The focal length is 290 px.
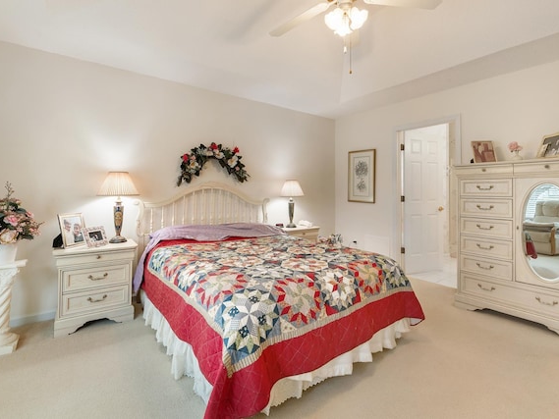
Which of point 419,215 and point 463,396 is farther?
point 419,215

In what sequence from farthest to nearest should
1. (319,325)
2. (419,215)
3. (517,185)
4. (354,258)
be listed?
(419,215) → (517,185) → (354,258) → (319,325)

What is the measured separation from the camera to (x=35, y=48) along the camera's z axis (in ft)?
9.22

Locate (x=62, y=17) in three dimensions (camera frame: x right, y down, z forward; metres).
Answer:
(-1.78, -1.58, 2.40)

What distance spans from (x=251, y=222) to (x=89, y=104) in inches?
90.5

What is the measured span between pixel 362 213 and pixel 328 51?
252 centimetres

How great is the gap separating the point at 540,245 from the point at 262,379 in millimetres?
2810

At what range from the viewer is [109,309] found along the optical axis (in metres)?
2.73

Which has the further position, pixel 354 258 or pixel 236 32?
pixel 236 32

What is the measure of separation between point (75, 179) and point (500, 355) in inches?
163

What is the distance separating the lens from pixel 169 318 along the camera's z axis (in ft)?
6.76

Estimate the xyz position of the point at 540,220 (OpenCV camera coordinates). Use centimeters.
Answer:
(241, 10, 260)

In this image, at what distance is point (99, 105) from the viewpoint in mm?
3096

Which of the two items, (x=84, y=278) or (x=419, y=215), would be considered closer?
(x=84, y=278)

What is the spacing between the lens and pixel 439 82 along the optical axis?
348 cm

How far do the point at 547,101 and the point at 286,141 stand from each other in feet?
10.3

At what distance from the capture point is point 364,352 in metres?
1.99

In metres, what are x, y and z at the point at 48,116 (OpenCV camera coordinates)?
(-2.25, -0.91, 2.86)

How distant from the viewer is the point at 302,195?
440 centimetres

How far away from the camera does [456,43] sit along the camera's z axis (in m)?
2.82

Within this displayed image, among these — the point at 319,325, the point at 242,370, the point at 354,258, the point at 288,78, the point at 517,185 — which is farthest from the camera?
the point at 288,78

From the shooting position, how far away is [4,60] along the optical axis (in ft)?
8.84

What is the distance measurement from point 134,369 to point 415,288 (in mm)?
3336
